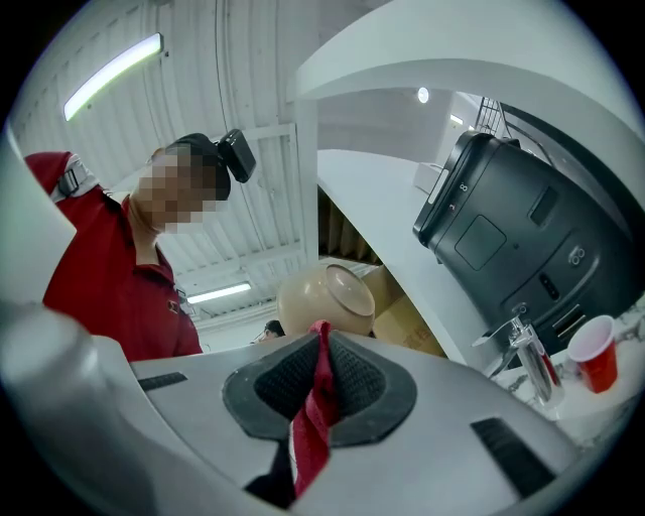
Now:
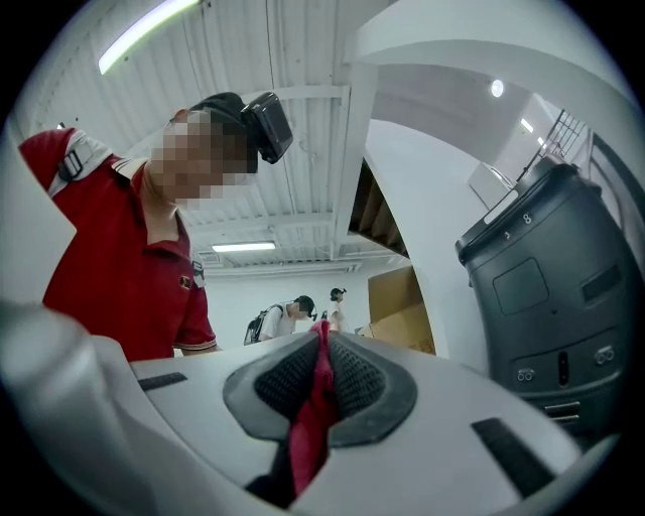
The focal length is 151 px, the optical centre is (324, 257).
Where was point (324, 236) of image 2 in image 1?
[296, 266]
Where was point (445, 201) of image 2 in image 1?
[397, 203]
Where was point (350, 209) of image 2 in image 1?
[316, 234]
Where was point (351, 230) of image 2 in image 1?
[321, 254]
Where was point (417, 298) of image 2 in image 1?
[399, 292]
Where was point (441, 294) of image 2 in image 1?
[418, 279]
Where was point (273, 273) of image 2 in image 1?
[254, 315]
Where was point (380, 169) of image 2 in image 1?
[335, 191]
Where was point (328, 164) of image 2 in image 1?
[287, 197]
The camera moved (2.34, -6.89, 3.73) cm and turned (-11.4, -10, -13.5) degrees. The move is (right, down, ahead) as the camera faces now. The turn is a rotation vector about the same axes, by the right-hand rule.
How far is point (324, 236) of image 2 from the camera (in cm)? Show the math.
Match in image 1: (296, 266)
Lens distortion: small
Without the rotation = (296, 266) rotated by (11.4, 10, 13.5) degrees = (325, 232)
Shift in y = 232 - 236 = -4 px, too small to triangulate
Depth by eye ≈ 308.3 cm
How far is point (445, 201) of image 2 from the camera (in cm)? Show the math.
Match in image 1: (397, 203)
Lens distortion: too large to triangulate
Depth by eye ≈ 94.9 cm
